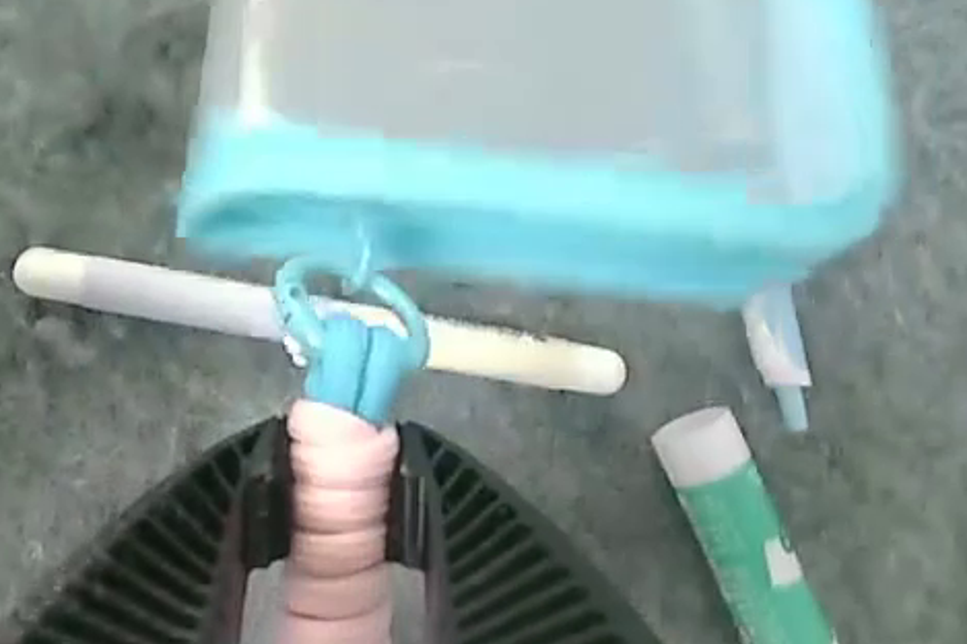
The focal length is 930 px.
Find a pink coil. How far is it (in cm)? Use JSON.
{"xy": [335, 634], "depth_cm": 13.1}
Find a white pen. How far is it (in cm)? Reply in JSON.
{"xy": [124, 287], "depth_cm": 21.1}
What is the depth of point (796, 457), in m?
0.23
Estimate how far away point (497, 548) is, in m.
0.11
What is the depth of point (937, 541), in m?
0.24
